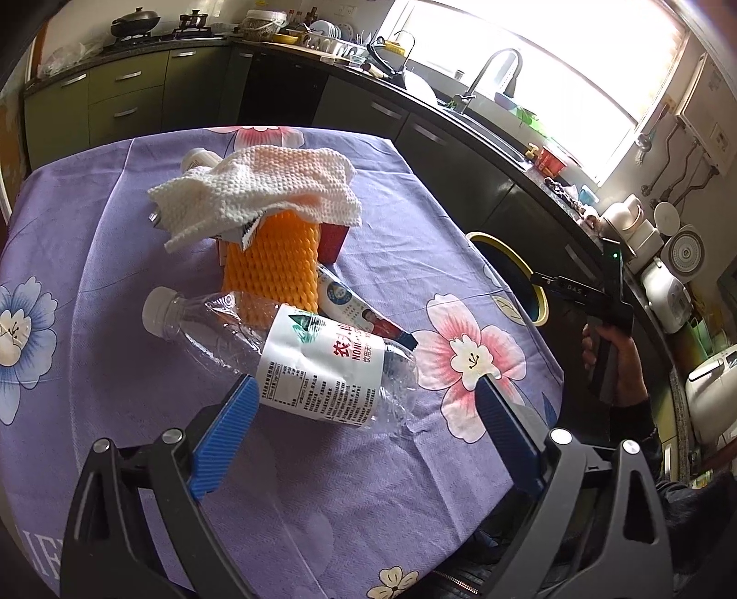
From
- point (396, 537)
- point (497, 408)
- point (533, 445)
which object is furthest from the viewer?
point (396, 537)

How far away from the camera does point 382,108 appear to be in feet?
2.660

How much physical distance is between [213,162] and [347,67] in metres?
0.992

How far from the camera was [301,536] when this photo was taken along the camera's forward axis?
0.128m

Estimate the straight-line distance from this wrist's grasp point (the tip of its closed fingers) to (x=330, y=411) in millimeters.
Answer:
35

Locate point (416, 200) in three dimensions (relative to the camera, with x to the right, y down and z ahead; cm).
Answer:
(7.8, -16.0, 42.2)

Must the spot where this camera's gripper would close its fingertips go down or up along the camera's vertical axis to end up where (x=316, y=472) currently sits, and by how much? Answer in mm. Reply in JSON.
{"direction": "down", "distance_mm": 76}

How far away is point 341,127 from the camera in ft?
3.111

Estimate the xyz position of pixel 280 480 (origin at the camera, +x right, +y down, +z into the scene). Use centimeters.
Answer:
(-5.4, 11.2, 14.7)

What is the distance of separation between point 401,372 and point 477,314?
188 millimetres

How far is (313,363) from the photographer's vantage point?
0.149 m

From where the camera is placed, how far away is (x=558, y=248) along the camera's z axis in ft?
2.279

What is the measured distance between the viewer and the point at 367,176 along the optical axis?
1.358 feet

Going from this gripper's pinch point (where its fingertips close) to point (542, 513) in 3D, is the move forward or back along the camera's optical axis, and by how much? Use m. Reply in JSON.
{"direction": "back", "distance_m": 0.090}

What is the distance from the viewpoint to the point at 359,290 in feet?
0.880

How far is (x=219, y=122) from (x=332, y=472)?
6.581ft

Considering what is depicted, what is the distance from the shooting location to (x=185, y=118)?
118.5 cm

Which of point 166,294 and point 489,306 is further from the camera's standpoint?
point 489,306

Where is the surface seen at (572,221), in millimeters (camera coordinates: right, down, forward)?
(589, -231, 630)

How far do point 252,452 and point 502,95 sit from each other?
150.5 centimetres

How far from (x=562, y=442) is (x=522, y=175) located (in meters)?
0.824

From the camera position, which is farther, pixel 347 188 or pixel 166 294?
pixel 347 188

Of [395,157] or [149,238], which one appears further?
[395,157]

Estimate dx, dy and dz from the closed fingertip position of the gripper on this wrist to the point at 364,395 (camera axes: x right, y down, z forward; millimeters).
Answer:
(-1, 16, 19)

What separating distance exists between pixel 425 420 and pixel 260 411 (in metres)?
0.127

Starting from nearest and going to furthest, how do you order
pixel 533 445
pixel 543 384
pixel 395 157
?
pixel 533 445 → pixel 543 384 → pixel 395 157

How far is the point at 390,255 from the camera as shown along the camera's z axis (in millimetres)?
317
